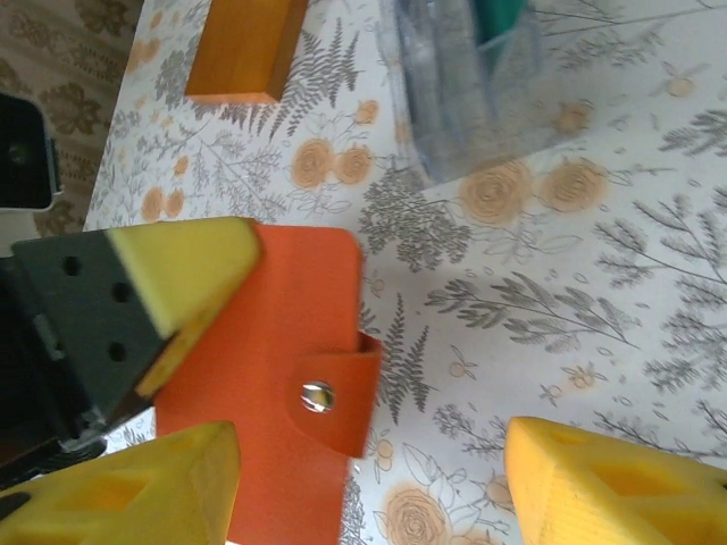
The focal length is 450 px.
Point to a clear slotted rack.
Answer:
(454, 102)

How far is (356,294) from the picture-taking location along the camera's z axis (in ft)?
0.445

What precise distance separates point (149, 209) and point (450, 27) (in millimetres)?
381

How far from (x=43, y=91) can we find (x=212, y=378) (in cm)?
59.7

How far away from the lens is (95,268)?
124 millimetres

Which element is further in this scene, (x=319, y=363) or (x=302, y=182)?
(x=302, y=182)

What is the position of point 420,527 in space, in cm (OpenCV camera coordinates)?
(3.0, 14.2, 24.5)

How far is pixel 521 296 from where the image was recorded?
236mm

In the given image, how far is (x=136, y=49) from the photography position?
0.539 metres

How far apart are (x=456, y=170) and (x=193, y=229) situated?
181mm

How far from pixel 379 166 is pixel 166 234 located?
19.8cm

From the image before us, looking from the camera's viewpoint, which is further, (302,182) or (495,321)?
(302,182)

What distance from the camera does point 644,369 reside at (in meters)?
0.200

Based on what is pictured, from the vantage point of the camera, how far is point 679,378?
19.2 centimetres

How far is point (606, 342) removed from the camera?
211 millimetres

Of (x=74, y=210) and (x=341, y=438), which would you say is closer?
(x=341, y=438)

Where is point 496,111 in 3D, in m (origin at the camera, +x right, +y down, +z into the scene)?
(0.060, -0.074, 0.205)

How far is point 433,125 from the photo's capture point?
0.220 meters
